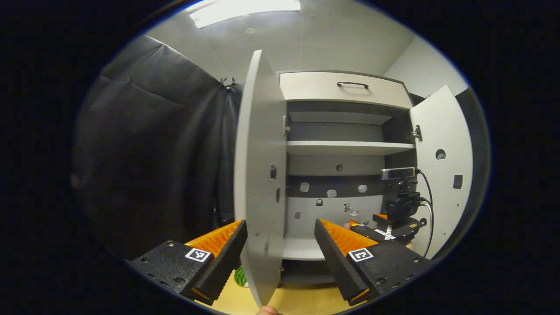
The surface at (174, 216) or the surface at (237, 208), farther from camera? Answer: It's the surface at (174, 216).
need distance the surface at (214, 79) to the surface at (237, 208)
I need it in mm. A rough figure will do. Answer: Somewhere around 967 mm.
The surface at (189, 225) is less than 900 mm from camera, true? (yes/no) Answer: Yes.
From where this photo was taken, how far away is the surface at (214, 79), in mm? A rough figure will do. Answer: Maybe 719 mm.
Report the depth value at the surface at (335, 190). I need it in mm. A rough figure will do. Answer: It's roughly 620 mm from the lens.
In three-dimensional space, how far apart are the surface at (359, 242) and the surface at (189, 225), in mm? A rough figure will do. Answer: Close to 727 mm.
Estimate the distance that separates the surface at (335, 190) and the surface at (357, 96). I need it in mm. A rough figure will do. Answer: About 477 mm.
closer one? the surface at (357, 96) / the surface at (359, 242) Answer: That's the surface at (359, 242).
